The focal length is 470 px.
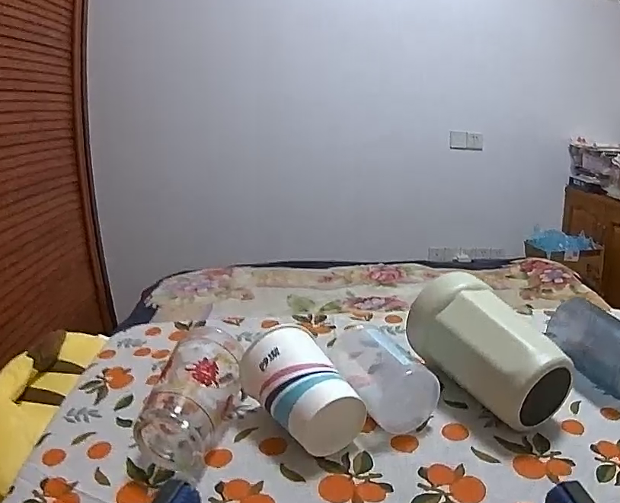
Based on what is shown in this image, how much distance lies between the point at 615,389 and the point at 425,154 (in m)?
2.042

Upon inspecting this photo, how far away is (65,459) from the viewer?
11.79 inches

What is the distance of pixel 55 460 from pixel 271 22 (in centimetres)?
218.1

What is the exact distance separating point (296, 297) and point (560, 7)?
213.0cm

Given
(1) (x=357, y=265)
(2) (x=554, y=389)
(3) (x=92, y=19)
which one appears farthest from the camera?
(3) (x=92, y=19)

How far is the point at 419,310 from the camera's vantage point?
0.387 metres

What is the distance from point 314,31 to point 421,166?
2.820ft

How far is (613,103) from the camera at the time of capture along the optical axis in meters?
2.158

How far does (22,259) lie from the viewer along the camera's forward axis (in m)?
0.915

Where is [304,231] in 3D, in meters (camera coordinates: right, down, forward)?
(-0.029, -0.100, 2.341)

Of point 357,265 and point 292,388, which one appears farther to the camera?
point 357,265

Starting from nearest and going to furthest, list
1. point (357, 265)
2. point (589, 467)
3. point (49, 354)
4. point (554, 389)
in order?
point (589, 467)
point (554, 389)
point (49, 354)
point (357, 265)

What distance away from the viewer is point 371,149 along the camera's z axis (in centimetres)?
224.4

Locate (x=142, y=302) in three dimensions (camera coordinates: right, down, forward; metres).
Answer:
(-0.544, 0.143, 1.441)

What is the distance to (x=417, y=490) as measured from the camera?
26.3 centimetres

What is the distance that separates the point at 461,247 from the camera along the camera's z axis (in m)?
2.381

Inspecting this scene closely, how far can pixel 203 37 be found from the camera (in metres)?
2.079

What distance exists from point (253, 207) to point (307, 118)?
50.4 cm

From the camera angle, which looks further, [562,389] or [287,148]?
[287,148]

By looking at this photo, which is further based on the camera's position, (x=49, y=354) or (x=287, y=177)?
(x=287, y=177)

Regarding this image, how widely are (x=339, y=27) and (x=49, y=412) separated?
2.071 meters

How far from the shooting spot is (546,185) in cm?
229.2

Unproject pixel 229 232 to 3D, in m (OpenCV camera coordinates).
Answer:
(-0.402, -0.104, 2.332)
